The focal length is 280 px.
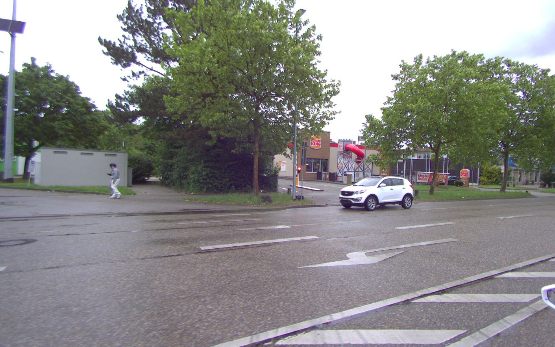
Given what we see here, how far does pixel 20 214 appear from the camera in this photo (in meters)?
9.79

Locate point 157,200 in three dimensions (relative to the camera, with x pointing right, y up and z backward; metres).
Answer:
(-6.07, -1.17, -14.14)

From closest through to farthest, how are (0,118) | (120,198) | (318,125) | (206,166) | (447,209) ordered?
(447,209), (120,198), (318,125), (206,166), (0,118)

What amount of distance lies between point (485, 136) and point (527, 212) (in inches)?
739

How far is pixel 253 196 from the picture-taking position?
1516cm

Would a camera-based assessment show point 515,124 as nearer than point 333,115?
No

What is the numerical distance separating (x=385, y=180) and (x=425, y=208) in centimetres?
221

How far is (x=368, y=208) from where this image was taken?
13.3 meters

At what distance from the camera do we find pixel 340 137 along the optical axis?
1377 inches

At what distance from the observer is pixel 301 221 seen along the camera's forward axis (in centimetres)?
910

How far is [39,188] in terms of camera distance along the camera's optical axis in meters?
17.1

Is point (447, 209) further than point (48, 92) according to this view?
No

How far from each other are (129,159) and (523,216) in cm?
2978

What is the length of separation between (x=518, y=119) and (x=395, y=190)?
68.4 ft

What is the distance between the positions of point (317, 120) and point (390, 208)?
788 cm

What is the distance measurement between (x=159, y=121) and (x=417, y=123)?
21324mm

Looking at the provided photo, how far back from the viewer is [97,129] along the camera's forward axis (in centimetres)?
2959

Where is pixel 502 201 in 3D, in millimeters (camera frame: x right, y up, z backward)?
(14052, -1573, -17943)

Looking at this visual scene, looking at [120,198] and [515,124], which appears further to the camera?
[515,124]

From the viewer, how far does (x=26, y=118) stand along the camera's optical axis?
22255 mm

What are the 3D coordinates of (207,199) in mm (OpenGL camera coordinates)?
(-3815, -1219, -15086)

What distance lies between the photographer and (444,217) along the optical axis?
10628 millimetres

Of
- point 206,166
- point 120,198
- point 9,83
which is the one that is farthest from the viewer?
point 9,83
